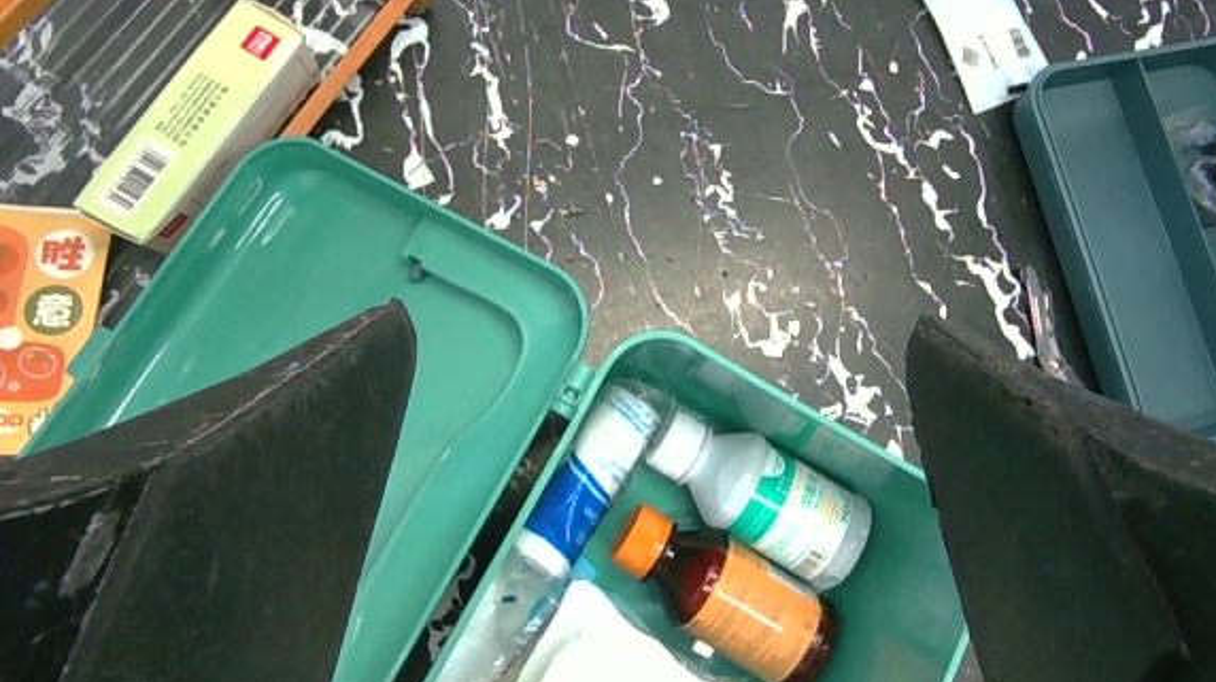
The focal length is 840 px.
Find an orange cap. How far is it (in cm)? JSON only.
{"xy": [643, 540], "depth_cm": 35.5}
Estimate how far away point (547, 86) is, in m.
0.439
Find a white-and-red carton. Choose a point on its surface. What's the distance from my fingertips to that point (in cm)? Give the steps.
Where the fingertips would meet: at (654, 330), depth ≈ 14.9 cm
White-and-red carton: at (203, 115), depth ≈ 34.9 cm
Forward = object depth − fingertip depth = 34.9 − 14.9 = 20.0 cm
Right of the fingertips ≈ -19.3 cm
Down from the fingertips ≈ -6.5 cm
Distance = √(forward² + right² + down²) = √(20.0² + (-19.3)² + (-6.5)²) = 28.5 cm
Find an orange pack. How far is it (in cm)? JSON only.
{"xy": [43, 304], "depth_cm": 36.1}
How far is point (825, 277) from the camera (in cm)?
43.7
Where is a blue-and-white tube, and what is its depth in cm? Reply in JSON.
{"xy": [583, 483], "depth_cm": 35.8}
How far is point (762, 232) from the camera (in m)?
0.438
